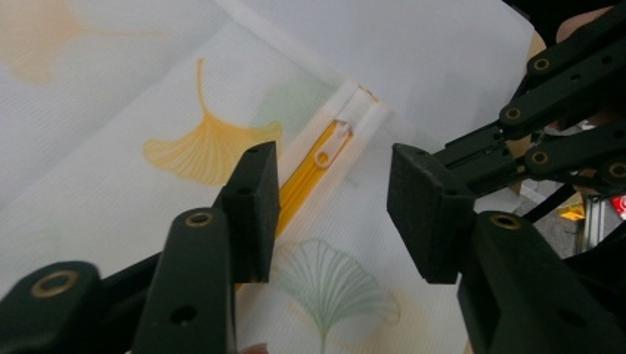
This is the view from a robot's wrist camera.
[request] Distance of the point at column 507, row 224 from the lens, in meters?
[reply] 0.072 meters
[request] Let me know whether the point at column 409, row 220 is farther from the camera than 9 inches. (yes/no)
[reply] no
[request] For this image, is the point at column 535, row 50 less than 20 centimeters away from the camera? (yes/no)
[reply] no
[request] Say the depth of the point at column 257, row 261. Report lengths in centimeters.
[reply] 7.8 centimeters
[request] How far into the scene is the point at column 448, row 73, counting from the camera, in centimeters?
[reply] 19.7 centimeters
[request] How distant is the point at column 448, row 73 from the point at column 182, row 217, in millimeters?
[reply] 184 millimeters
